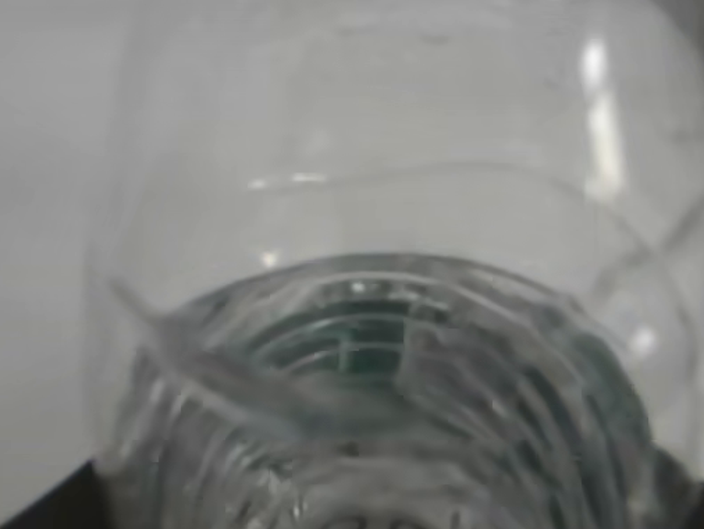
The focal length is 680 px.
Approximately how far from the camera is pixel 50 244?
24.8 centimetres

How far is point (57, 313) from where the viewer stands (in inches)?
8.72

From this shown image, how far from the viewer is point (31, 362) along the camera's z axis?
207mm

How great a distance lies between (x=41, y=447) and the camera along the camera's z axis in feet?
0.61

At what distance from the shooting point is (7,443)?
0.19 meters

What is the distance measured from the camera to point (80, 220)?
25.8 centimetres

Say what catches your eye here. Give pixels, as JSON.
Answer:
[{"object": "bottle", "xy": [401, 267]}]

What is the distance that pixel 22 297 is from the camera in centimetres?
22.8
